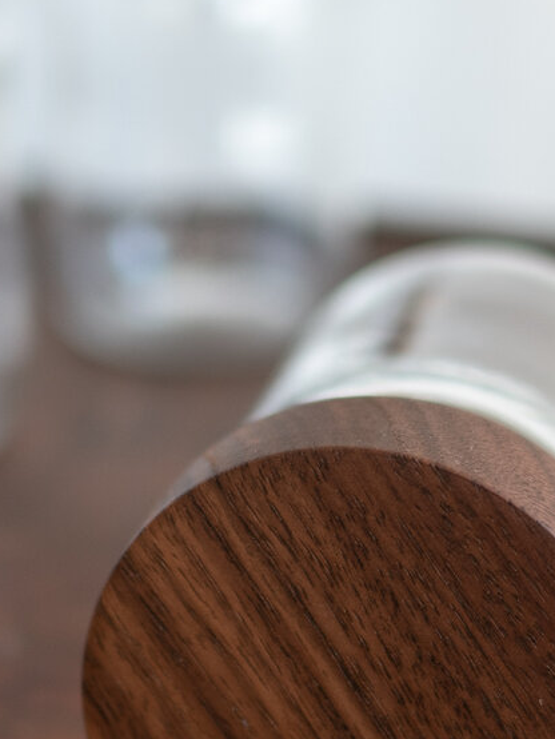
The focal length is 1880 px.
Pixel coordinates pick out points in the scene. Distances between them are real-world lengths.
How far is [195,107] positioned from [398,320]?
1.18 feet

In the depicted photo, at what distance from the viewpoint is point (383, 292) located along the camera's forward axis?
0.54 m

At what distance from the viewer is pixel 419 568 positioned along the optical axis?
0.38 meters

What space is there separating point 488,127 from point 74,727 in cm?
47

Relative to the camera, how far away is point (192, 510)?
39 centimetres

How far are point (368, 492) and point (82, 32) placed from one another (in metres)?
0.49

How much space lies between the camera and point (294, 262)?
823 millimetres

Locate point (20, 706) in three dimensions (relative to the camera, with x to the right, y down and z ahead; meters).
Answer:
(-0.07, 0.10, 0.53)

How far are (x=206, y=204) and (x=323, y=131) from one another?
0.20 ft

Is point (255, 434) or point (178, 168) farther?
point (178, 168)

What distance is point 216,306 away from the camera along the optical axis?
0.79 meters

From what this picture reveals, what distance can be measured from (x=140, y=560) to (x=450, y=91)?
21.7 inches

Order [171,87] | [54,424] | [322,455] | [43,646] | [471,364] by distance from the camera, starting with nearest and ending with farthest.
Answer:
[322,455]
[471,364]
[43,646]
[54,424]
[171,87]

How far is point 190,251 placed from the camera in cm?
83

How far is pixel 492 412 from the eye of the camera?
16.5 inches

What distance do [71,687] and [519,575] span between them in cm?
20

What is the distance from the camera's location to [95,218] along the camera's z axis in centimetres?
83

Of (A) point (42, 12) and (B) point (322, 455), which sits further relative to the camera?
(A) point (42, 12)

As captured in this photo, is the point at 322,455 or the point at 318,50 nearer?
the point at 322,455

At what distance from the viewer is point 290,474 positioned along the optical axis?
15.0 inches

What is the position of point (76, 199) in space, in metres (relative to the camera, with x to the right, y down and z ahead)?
(-0.09, -0.07, 0.82)

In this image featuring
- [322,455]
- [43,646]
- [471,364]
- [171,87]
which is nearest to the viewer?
[322,455]

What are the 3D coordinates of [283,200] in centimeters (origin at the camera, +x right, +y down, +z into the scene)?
(0, -8, 84)
